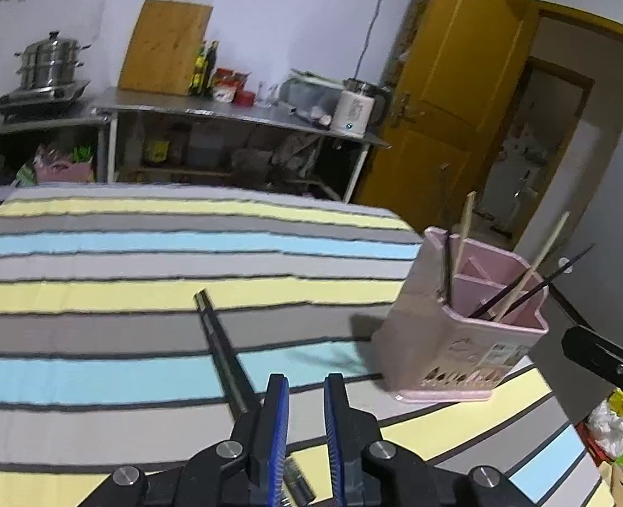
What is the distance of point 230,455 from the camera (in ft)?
0.21

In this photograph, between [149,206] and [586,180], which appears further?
[586,180]

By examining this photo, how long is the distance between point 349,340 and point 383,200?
136.1 centimetres

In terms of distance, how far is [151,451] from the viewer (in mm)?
180

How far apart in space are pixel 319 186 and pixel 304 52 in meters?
0.66

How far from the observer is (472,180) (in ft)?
5.94

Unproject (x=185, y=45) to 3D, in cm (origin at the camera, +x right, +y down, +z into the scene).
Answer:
(-50.5, -86.6, 112.7)

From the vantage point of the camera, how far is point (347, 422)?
79 mm

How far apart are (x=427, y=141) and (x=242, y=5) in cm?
106.6

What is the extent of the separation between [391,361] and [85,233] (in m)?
0.38

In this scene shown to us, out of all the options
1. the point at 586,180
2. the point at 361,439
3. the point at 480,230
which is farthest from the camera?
the point at 480,230

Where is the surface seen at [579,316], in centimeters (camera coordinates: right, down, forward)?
(85.3, 17.0, 81.3)

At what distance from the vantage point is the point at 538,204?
7.743ft

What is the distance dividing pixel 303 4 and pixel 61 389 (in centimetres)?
163.4

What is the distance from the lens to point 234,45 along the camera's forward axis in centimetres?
125.3

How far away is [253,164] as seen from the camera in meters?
1.47

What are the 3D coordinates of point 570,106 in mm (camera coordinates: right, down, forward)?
(2378, -1458, 2231)

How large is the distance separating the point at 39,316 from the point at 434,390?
376 millimetres

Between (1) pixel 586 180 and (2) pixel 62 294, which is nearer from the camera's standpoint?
(2) pixel 62 294

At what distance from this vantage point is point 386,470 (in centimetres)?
6.0

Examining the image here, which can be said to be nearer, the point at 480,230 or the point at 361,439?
the point at 361,439

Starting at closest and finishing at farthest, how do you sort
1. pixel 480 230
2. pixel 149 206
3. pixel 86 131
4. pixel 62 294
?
pixel 62 294 → pixel 149 206 → pixel 86 131 → pixel 480 230

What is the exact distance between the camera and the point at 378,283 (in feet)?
1.44
